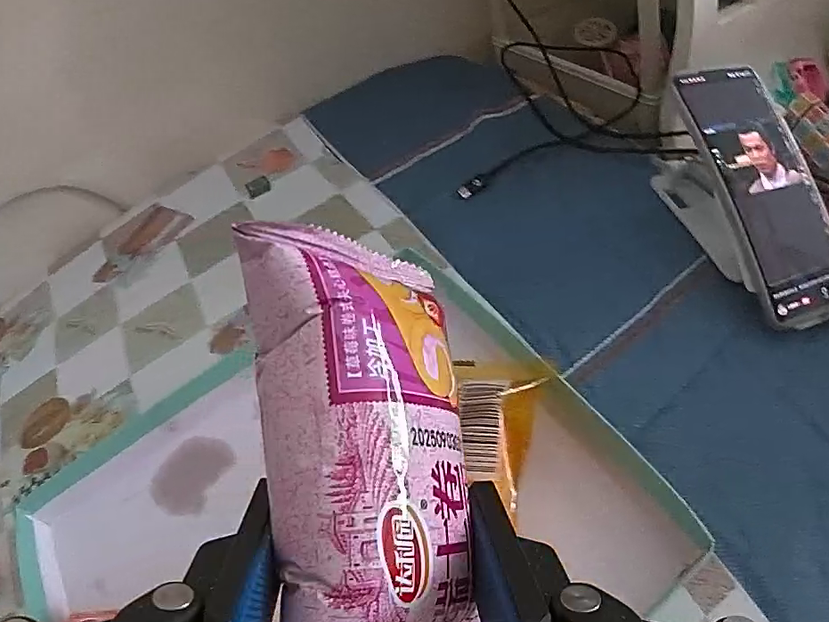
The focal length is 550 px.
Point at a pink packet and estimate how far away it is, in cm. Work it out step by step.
Position in the image: (357, 390)
Endpoints: (267, 473), (462, 458)
Size in pixels = √((462 - 267)² + (473 - 458)²) = 196 px
Actual size ≈ 3.8 cm
Distance from the camera = focal length × actual size / size in pixels = 550 × 3.8 / 196 = 10.7 cm
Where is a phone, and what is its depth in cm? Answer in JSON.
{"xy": [792, 257], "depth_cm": 24.0}
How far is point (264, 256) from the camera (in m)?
0.108
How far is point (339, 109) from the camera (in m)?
0.504
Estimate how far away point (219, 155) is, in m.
0.514
